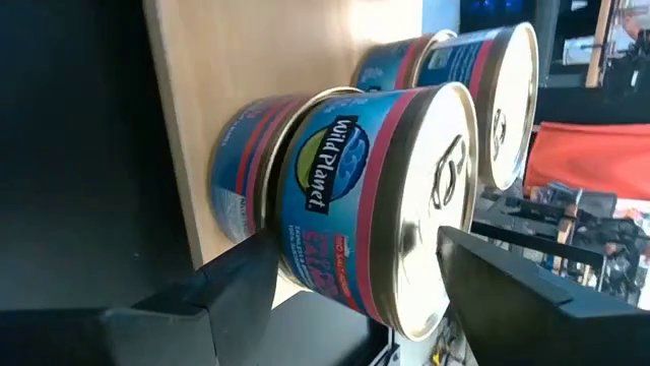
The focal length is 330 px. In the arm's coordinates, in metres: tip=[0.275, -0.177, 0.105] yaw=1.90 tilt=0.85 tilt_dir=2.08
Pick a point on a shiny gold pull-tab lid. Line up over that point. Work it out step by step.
Shiny gold pull-tab lid: at (427, 224)
Spot straight below the gripper: (363, 241)
Gap right in the image ≈ 0.016 m
Gap up in the image ≈ 0.005 m
Image right, in the arm's axes = (cos(yaw), sin(yaw)) = (cos(1.90), sin(1.90)) = (-0.323, 0.946)
Image up, in the arm's axes = (-sin(yaw), cos(yaw)) = (-0.946, -0.323)
Move = gap right × image right + gap up × image up = 0.016 × (-0.323, 0.946) + 0.005 × (-0.946, -0.323) = (-0.010, 0.014) m
Goal = tip + move = (0.275, -0.177) + (-0.010, 0.014) = (0.265, -0.163) m
Length of the move = √((-0.010)² + 0.014²) = 0.017 m
Lined up before the move (within 0.02 m)? 0.017 < 0.02, so yes
